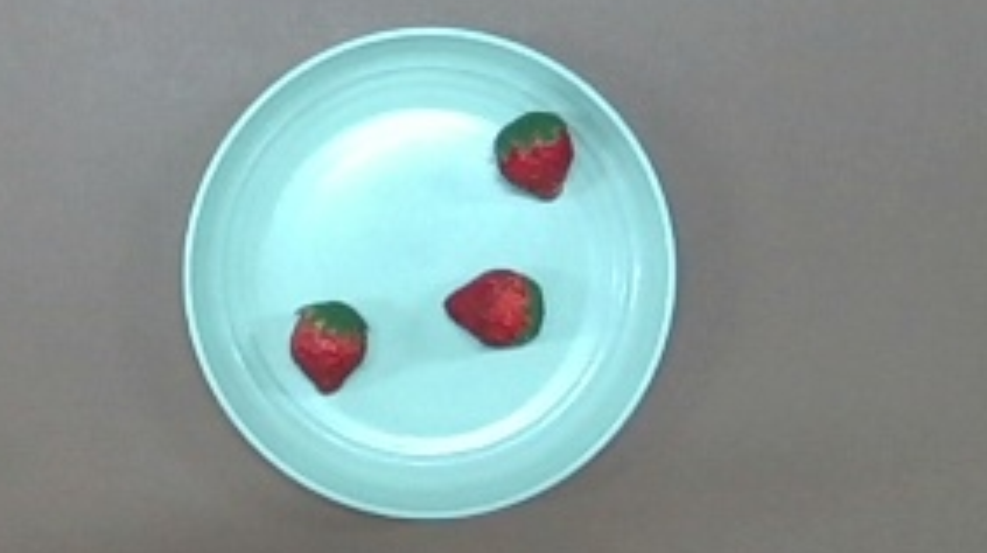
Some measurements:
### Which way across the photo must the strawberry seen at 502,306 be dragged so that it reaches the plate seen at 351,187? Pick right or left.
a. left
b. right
a

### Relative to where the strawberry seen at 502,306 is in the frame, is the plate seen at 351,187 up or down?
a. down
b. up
b

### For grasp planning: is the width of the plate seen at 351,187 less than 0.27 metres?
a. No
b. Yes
b

